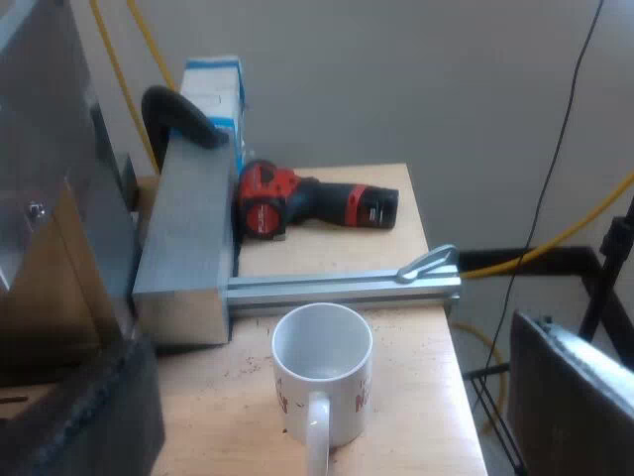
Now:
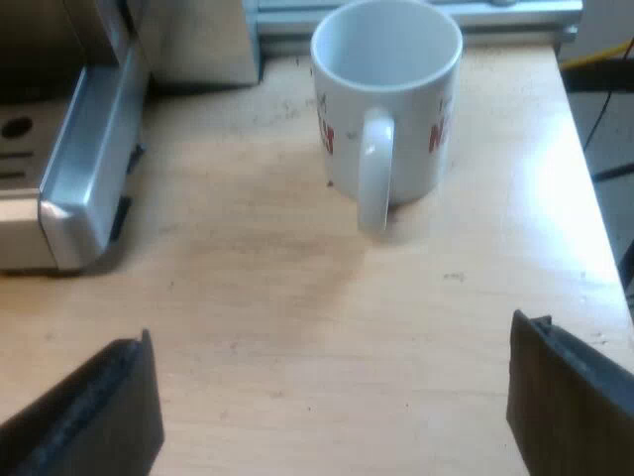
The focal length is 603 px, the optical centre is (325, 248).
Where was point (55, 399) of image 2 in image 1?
on the gripper
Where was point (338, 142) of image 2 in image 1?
[290, 407]
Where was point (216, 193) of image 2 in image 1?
[197, 442]
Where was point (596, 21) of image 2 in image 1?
[498, 223]
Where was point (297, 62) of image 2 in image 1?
[257, 323]
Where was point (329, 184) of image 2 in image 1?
[284, 431]
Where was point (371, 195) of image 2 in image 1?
[316, 456]
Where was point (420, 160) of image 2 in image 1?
[350, 417]
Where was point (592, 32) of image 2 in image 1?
[496, 231]
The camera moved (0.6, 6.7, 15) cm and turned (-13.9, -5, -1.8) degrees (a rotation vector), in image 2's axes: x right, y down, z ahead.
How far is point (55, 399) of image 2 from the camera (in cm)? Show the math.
Same point in image 1: it moves with the camera, so can't triangulate
Depth ≈ 8.0 cm
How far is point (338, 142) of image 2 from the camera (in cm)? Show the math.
Same point in image 1: (290, 407)
Lens distortion: small
With the camera's turn undone = (290, 407) rotated by (13.9, 5, 1.8) degrees = (341, 257)
Shift in y = 257 - 142 = 115 px
Pixels from centre = 257 - 248 = 9 px
Depth = (focal length * move down - pixels from centre * move ahead) / shift = (603 * 6.7 - 9 * 15) / 115 = (4040.1 - 135) / 115 = 3905.1 / 115 = 34.0 cm
